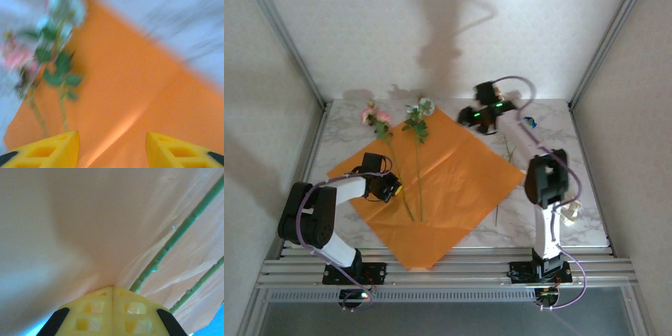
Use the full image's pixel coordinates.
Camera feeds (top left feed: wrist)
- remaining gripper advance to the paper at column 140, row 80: 5.9 inches
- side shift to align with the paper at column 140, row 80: 1.8 inches to the right
